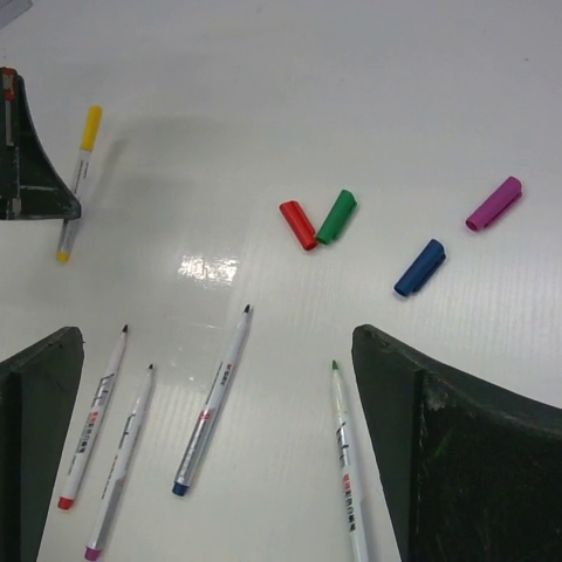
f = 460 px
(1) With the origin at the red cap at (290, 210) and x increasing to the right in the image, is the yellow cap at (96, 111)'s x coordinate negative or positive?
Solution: negative
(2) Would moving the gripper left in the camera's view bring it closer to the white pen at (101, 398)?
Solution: yes
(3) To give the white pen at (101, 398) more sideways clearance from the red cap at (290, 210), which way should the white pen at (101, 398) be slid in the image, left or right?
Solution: left
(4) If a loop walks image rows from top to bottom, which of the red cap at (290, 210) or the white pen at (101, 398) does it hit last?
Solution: the white pen
